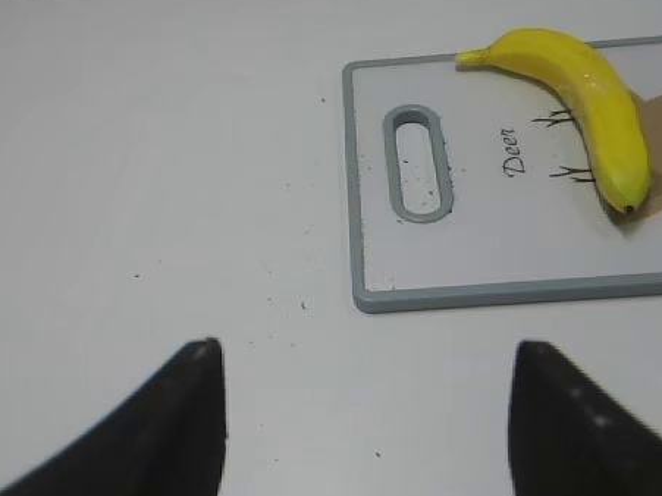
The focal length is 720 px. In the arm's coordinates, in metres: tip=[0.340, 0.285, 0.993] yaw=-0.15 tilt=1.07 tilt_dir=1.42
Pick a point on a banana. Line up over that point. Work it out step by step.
Banana: pixel (549, 56)
Where the gripper would land: below the picture
Gap right in the picture ≈ 0.131 m
Gap up in the picture ≈ 0.352 m
Picture right, in the arm's axes = (cos(yaw), sin(yaw)) = (cos(-0.15), sin(-0.15)) = (0.989, -0.149)
Picture up, in the arm's axes = (-sin(yaw), cos(yaw)) = (0.149, 0.989)
Move = gap right × picture right + gap up × picture up = 0.131 × (0.989, -0.149) + 0.352 × (0.149, 0.989) = (0.182, 0.329) m
Goal = tip + move = (0.340, 0.285) + (0.182, 0.329) = (0.522, 0.614) m
Distance to move = √(0.182² + 0.329²) = 0.376 m
Lined up already (within 0.02 m)? 0.376 ≥ 0.02, so no
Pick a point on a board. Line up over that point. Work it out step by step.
Board: pixel (477, 209)
Where the gripper would land: below the picture
Gap right in the picture ≈ 0.074 m
Gap up in the picture ≈ 0.239 m
Picture right, in the arm's axes = (cos(yaw), sin(yaw)) = (cos(-0.15), sin(-0.15)) = (0.989, -0.149)
Picture up, in the arm's axes = (-sin(yaw), cos(yaw)) = (0.149, 0.989)
Move = gap right × picture right + gap up × picture up = 0.074 × (0.989, -0.149) + 0.239 × (0.149, 0.989) = (0.109, 0.225) m
Goal = tip + move = (0.340, 0.285) + (0.109, 0.225) = (0.449, 0.510) m
Distance to move = √(0.109² + 0.225²) = 0.250 m
Lined up already (within 0.02 m)? 0.250 ≥ 0.02, so no
